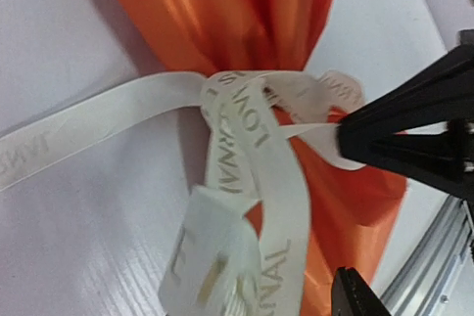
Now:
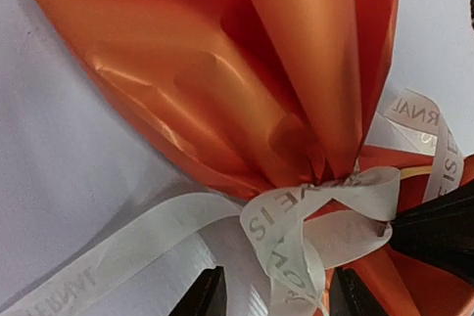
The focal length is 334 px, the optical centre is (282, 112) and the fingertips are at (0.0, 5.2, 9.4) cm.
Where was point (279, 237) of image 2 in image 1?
[244, 84]
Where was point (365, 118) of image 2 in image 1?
[307, 49]
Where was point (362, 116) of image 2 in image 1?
[306, 46]
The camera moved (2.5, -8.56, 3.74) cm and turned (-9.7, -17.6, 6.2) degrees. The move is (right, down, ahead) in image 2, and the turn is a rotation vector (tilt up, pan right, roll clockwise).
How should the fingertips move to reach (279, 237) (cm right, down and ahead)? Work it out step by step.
In image 1: (244, 84)
Lens distortion: small
Corrected for the turn = (244, 84) rotated by (9.7, 17.6, -6.2) degrees = (342, 23)
Parallax in y = 23 - 237 = -214 px
Pixels from centre = 23 - 112 = -89 px
Depth = (focal length * move down - pixels from centre * move ahead) / parallax = (334 * (-8.56) - (-89) * 3.74) / (-214) = (-2859.04 - (-332.86)) / (-214) = -2526.18 / (-214) = 11.8 cm
Right of the camera ≈ -0.1 cm
Down from the camera ≈ 4.6 cm
From the fingertips = (right, down, depth) - fingertips = (-0.1, 4.6, 11.8) - (0.0, 5.2, 9.4) = (-0.1, -0.6, 2.4) cm
Between the fingers? no
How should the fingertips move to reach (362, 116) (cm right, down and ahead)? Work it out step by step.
In image 1: (306, 46)
Lens distortion: small
Corrected for the turn = (306, 46) rotated by (9.7, 17.6, -6.2) degrees = (407, -32)
Parallax in y = -32 - 116 = -148 px
Pixels from centre = -32 - 112 = -144 px
Depth = (focal length * move down - pixels from centre * move ahead) / parallax = (334 * (-8.56) - (-144) * 3.74) / (-148) = (-2859.04 - (-538.56)) / (-148) = -2320.48 / (-148) = 15.7 cm
Right of the camera = (x - centre x) * depth / focal length = (362 - 282) * 15.7 / 334 = 3.8 cm
Down from the camera = (y - centre y) * depth / focal length = (116 - 112) * 15.7 / 334 = 0.2 cm
From the fingertips = (right, down, depth) - fingertips = (3.8, 0.2, 15.7) - (0.0, 5.2, 9.4) = (3.8, -5.0, 6.3) cm
Between the fingers? no
